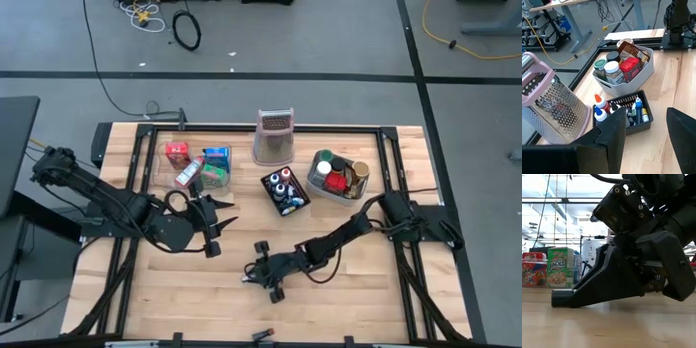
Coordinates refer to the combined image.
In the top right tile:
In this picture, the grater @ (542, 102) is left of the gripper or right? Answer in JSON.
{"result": "left"}
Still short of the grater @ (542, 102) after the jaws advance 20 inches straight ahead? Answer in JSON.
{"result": false}
